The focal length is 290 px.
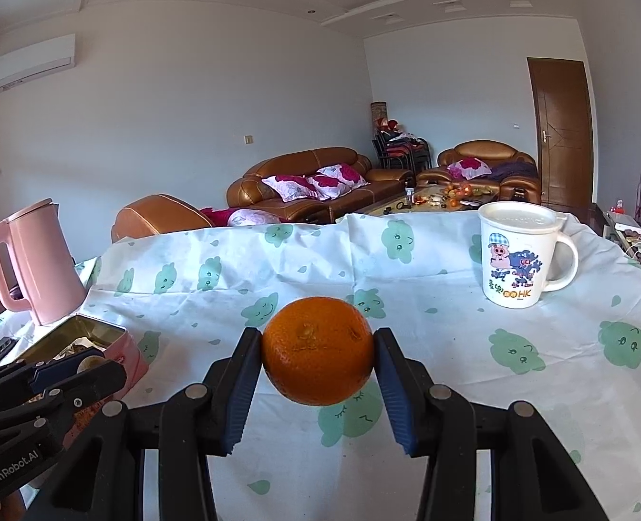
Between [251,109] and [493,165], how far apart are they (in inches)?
115.19

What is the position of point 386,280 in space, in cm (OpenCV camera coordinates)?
(8.5, 2.5, 36.8)

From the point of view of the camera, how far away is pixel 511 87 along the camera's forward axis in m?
2.829

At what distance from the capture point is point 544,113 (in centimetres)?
267.1

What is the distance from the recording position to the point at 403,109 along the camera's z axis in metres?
4.052

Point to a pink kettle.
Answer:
(37, 262)

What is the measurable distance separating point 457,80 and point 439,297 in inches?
172.75

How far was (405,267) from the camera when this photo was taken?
1.224ft

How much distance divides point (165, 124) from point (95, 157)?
2.353ft

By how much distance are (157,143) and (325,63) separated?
2650 millimetres

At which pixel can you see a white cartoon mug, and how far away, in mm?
(517, 260), 241 mm

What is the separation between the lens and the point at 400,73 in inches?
150.23

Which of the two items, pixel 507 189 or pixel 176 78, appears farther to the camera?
pixel 507 189

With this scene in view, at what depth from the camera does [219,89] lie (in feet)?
8.163

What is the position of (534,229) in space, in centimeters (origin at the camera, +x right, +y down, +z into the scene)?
(20.2, -2.9, 22.1)

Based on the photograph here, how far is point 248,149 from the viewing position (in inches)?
113.90

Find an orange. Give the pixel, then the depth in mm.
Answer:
(317, 355), 100 mm

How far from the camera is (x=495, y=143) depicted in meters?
3.102

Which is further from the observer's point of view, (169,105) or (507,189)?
(507,189)

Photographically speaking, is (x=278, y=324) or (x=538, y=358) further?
(x=538, y=358)

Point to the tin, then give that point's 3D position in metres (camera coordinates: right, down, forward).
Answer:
(121, 350), at (-0.190, 0.086, 0.224)
